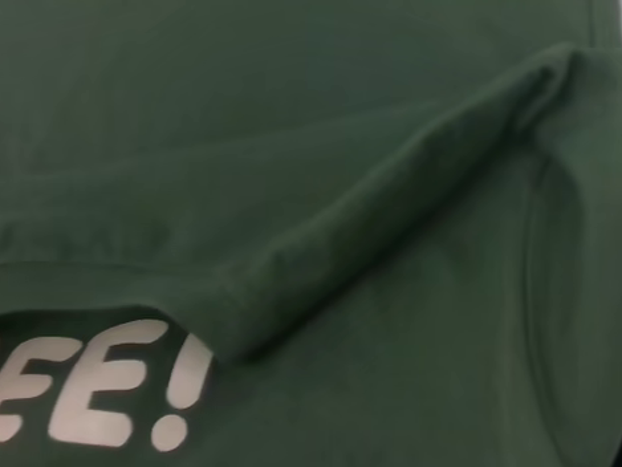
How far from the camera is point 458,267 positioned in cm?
29.4

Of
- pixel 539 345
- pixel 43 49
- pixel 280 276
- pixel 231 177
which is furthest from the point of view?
pixel 43 49

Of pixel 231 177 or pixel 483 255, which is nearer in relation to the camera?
pixel 483 255

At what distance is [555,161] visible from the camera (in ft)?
0.990

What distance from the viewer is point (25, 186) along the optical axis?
0.408m

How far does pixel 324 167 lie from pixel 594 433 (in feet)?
0.508

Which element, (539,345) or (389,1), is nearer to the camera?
(539,345)

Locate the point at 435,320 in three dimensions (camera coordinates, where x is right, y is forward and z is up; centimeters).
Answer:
(4.4, 28.5, -3.1)

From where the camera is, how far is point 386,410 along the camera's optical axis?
0.893 ft

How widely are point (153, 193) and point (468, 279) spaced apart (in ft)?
0.518

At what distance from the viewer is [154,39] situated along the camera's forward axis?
439 mm

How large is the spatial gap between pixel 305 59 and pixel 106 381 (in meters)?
0.176

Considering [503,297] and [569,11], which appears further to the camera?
[569,11]

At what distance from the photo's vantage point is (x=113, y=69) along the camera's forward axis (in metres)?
0.438

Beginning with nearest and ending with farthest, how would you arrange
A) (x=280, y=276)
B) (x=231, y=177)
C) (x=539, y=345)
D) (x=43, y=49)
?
(x=539, y=345)
(x=280, y=276)
(x=231, y=177)
(x=43, y=49)

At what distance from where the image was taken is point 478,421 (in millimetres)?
259

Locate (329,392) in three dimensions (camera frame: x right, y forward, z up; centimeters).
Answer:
(0.7, 28.4, -5.6)

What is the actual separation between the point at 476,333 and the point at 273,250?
0.289 feet

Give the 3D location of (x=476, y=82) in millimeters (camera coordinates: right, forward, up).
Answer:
(70, 339, 63)

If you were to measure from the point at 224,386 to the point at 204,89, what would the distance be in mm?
164

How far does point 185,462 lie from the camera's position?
28.7 centimetres

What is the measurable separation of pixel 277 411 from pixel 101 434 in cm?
7.2

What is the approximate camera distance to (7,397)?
33.4 centimetres
